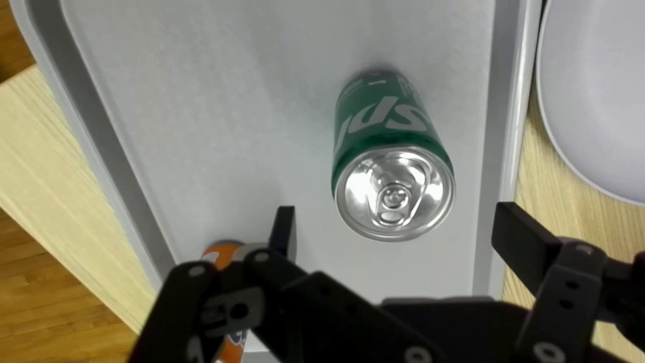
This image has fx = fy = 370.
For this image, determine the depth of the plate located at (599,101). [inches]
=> The depth is 9.5 in.
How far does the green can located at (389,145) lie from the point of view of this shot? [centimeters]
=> The depth is 15.3 cm.
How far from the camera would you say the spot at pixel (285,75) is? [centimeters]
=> 24.4 cm.
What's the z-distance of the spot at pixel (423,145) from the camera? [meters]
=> I'd estimate 0.153 m.
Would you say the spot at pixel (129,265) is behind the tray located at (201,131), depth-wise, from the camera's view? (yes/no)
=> yes
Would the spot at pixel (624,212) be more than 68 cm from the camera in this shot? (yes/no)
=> no
